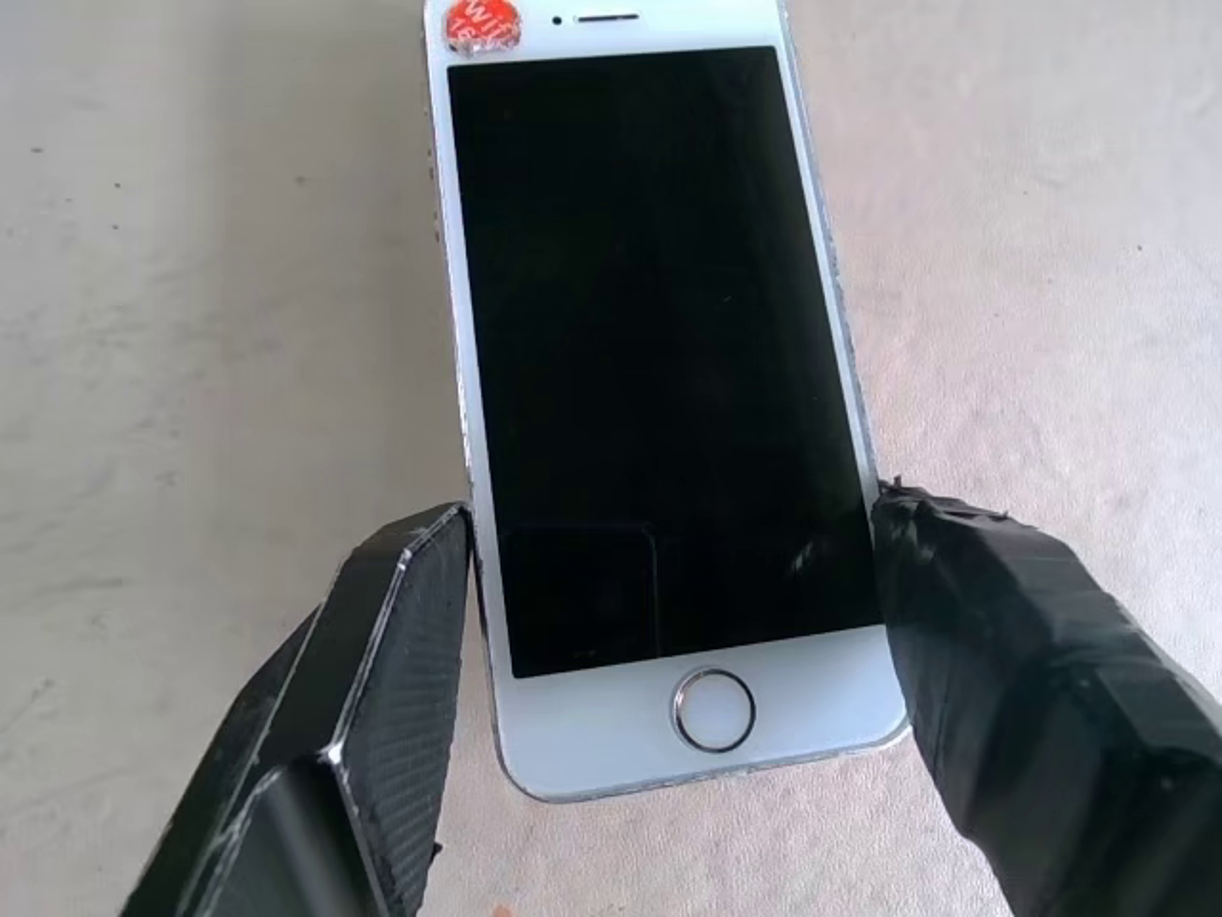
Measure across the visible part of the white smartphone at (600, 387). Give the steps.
True size ≈ 5.4 cm
Edges: (462, 405), (850, 356)
Apparent size = √((850 − 462)² + (405 − 356)²) = 391 px
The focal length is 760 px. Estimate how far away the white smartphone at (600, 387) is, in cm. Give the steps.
Distance from the camera = focal length × true size ÷ apparent size = 760 × 5.4 ÷ 391 = 10.5 cm
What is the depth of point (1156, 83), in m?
0.144
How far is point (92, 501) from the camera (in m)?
0.115
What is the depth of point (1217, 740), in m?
0.055
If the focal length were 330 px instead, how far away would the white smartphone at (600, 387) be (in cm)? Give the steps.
Distance from the camera = focal length × true size ÷ apparent size = 330 × 5.4 ÷ 391 = 4.6 cm
